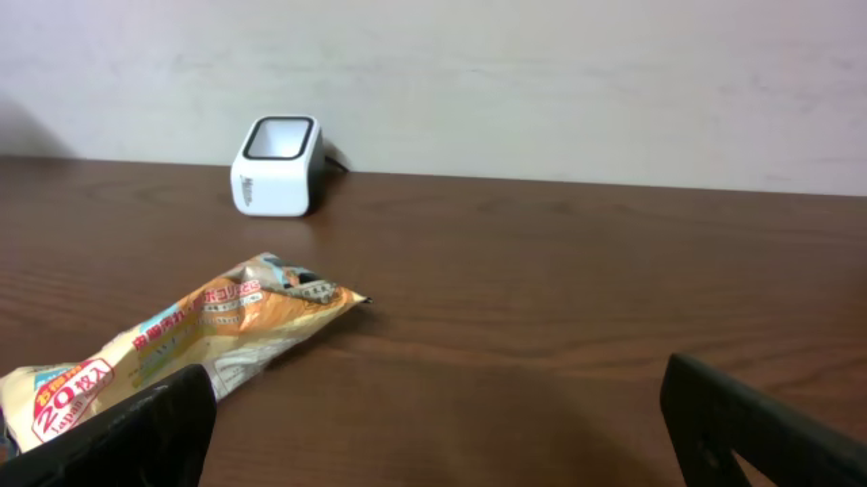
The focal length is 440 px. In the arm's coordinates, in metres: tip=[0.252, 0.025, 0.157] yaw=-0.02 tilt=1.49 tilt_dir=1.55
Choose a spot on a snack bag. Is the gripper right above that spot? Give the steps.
Snack bag: at (263, 306)
Where the gripper would land: below the image
Gap right in the image ≈ -0.111 m
Gap up in the image ≈ 0.164 m
Image right, in the arm's axes = (cos(yaw), sin(yaw)) = (cos(-0.02), sin(-0.02)) = (1.000, -0.020)
Image up, in the arm's axes = (-sin(yaw), cos(yaw)) = (0.020, 1.000)
Move = gap right × image right + gap up × image up = -0.111 × (1.000, -0.020) + 0.164 × (0.020, 1.000) = (-0.108, 0.166) m
Target = tip + move = (0.252, 0.025) + (-0.108, 0.166) = (0.144, 0.191) m
Length of the move = √((-0.108)² + 0.166²) = 0.198 m
Lined up (within 0.02 m)? 0.198 ≥ 0.02, so no
